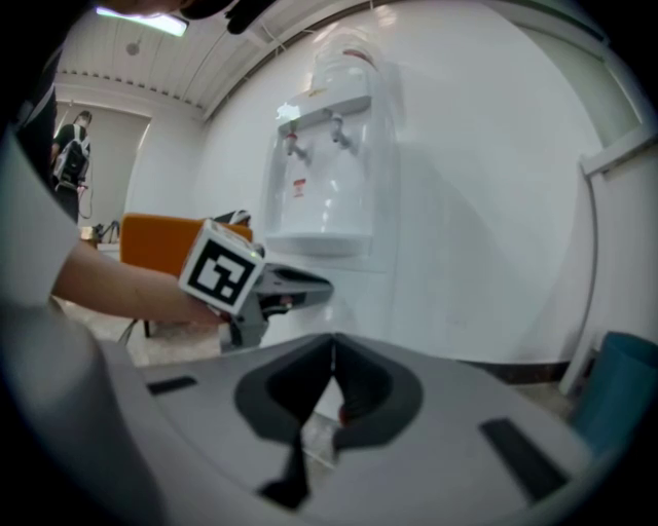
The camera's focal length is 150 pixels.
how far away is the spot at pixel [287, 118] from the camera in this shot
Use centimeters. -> Maybe 30.4 cm.
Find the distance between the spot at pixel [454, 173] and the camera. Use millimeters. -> About 367 mm from the camera.
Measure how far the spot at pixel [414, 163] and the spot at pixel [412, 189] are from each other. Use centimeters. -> Just about 9.4 cm.
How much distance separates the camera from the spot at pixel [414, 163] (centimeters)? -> Its depth is about 42.9 cm.
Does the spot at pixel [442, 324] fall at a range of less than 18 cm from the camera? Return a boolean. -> false
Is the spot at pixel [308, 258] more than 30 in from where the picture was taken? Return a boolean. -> false
